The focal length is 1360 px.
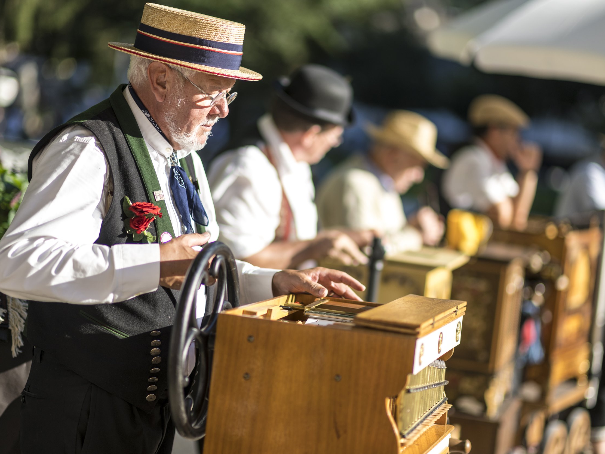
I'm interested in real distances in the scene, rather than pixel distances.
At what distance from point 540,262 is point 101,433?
16.8 ft

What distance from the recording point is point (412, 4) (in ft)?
134

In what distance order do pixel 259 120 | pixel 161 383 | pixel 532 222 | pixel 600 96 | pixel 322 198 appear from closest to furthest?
pixel 161 383 < pixel 259 120 < pixel 322 198 < pixel 532 222 < pixel 600 96

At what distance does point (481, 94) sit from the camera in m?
37.8

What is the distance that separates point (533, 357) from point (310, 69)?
105 inches

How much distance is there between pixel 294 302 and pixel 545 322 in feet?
16.5

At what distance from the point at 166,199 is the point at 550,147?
35.3 meters

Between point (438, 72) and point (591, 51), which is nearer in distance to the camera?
point (591, 51)

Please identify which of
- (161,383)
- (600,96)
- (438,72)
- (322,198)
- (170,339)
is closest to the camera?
(170,339)

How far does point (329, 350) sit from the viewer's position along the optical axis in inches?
109

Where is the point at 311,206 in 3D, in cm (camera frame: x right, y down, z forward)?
(4, -10, 648)

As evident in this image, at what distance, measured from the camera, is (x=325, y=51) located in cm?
2797

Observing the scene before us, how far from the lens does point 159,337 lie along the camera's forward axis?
3399 millimetres

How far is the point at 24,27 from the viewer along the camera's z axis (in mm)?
18433

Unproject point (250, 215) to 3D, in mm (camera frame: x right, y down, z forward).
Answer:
(-209, -45, 5521)

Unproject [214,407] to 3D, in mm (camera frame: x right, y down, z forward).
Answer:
(-187, 382, 2898)

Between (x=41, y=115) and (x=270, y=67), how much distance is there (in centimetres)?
861

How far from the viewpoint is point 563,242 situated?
8.25 metres

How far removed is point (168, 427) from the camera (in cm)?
379

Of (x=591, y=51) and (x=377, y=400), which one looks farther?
(x=591, y=51)

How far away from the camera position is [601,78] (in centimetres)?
805

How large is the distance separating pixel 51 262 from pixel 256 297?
1071 millimetres

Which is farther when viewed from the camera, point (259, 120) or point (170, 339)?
point (259, 120)
